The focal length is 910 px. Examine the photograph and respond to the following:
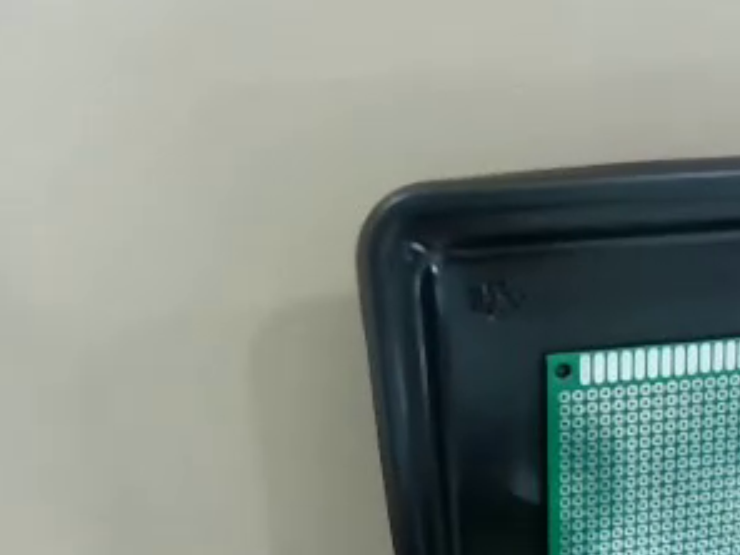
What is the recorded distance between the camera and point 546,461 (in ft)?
0.51

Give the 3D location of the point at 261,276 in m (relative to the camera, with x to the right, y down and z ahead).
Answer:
(-0.018, 0.000, 0.149)

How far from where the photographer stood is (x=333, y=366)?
0.15m

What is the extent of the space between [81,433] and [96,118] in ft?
0.18

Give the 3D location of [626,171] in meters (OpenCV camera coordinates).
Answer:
(0.035, -0.015, 0.119)

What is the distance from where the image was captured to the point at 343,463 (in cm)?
15.5

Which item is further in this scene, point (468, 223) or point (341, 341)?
point (341, 341)

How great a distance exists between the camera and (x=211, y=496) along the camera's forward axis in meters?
0.15

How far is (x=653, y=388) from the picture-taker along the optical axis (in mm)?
155

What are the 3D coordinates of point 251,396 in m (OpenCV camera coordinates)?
(-0.020, 0.020, 0.152)

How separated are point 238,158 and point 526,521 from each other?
0.268ft

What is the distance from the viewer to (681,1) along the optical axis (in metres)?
0.14

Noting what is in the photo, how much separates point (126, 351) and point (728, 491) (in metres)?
0.11

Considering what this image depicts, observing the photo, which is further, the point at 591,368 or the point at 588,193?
the point at 591,368

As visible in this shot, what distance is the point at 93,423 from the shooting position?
0.497ft

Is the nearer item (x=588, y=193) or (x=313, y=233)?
(x=588, y=193)

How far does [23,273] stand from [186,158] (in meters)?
0.03

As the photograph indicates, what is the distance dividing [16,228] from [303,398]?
57 mm

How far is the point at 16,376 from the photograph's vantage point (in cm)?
14.9

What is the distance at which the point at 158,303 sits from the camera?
0.488 ft

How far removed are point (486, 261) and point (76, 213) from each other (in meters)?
0.07
